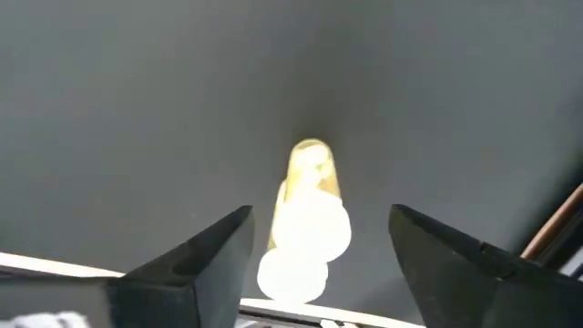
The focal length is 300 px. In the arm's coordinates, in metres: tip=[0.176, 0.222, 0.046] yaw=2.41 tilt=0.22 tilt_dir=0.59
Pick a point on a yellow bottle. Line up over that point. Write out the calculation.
Yellow bottle: at (308, 205)
Spot straight below the gripper: (321, 215)
Offset right in the picture ≈ -0.005 m
Offset up in the picture ≈ 0.006 m
Picture right, in the arm's axes = (cos(yaw), sin(yaw)) = (cos(2.41), sin(2.41)) = (-0.744, 0.668)
Picture up, in the arm's axes = (-sin(yaw), cos(yaw)) = (-0.668, -0.744)
Move = offset right × picture right + offset up × picture up = -0.005 × (-0.744, 0.668) + 0.006 × (-0.668, -0.744) = (0.000, -0.008) m
New position = tip + move = (0.176, 0.222) + (0.000, -0.008) = (0.176, 0.214) m
Distance to move = √(0.000² + (-0.008)²) = 0.008 m
Already lined up (within 0.02 m)? 0.008 < 0.02, so yes
